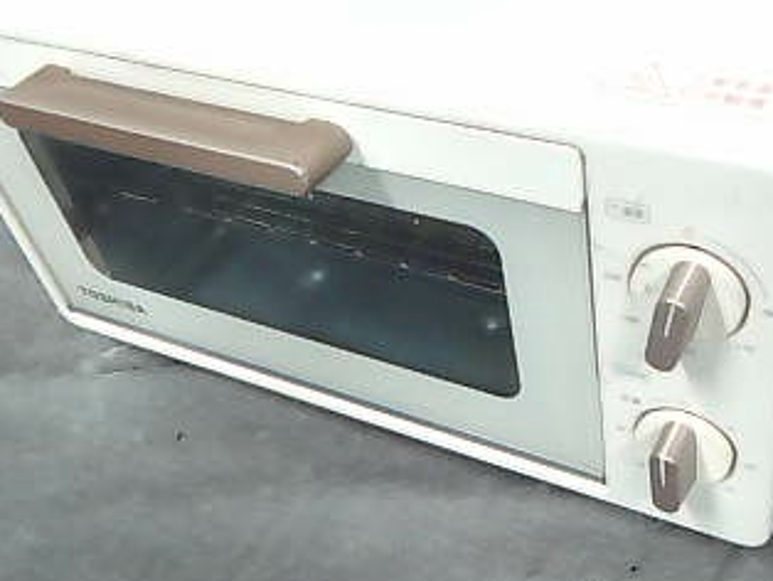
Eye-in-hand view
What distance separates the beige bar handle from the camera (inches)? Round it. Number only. 14
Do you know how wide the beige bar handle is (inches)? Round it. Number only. 1
